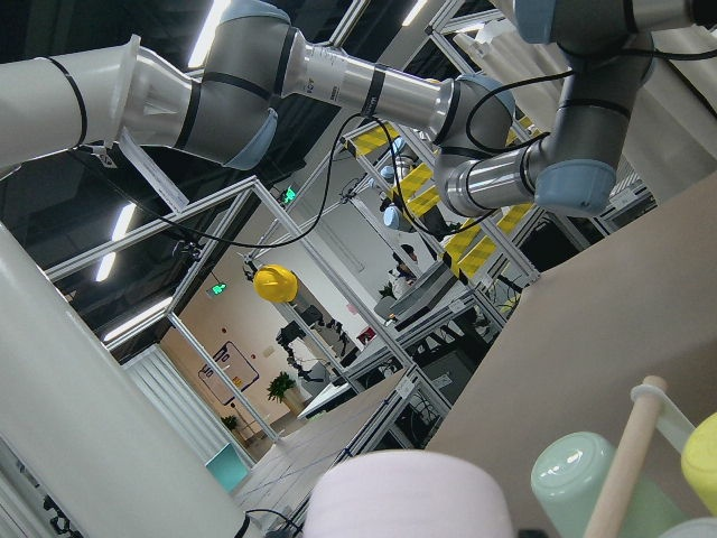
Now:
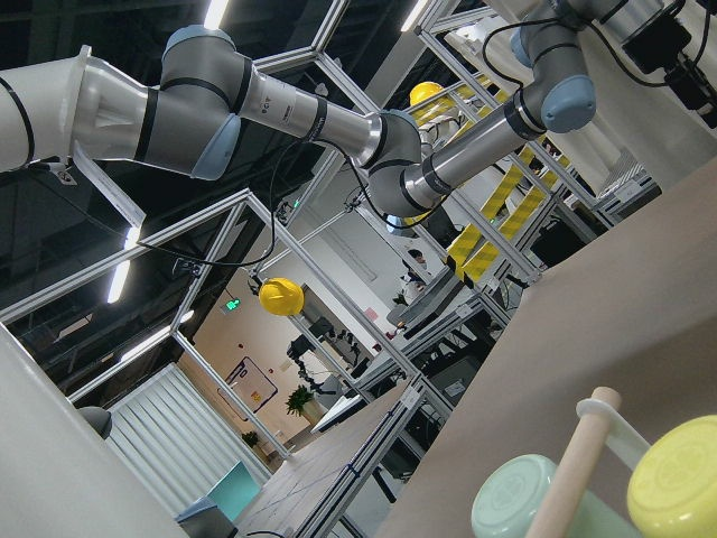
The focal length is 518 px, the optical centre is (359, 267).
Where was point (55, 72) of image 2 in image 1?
[107, 60]
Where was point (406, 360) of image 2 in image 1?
[401, 350]
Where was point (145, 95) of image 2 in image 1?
[189, 86]
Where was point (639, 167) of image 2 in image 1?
[634, 176]
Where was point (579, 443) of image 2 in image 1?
[637, 421]
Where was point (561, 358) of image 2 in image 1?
[566, 354]
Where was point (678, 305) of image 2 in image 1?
[680, 310]
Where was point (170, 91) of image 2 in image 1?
[214, 81]
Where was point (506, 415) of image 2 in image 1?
[513, 405]
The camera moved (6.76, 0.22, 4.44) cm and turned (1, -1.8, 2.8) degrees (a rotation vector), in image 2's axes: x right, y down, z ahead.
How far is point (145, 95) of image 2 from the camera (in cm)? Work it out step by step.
Same point in image 1: (189, 86)
Lens distortion: small
Corrected for the turn = (189, 86) rotated by (-1, 1.8, -2.8) degrees = (200, 106)
Parallax in x = 200 - 145 = 55 px
Pixels from centre = 200 - 359 = -159 px
Depth = (focal length × move right - pixels from centre × move ahead) / parallax = (518 × 6.76 - (-159) × 4.44) / 55 = (3501.68 - (-705.96)) / 55 = 4207.64 / 55 = 76.5 cm
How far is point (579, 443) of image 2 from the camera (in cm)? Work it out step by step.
Same point in image 1: (637, 421)
Lens distortion: small
Corrected for the turn = (637, 421) rotated by (-1, 1.8, -2.8) degrees = (667, 419)
Parallax in x = 667 - 579 = 88 px
Pixels from centre = 667 - 359 = 308 px
Depth = (focal length × move right - pixels from centre × move ahead) / parallax = (518 × 6.76 - 308 × 4.44) / 88 = (3501.68 - 1367.52) / 88 = 2134.16 / 88 = 24.3 cm
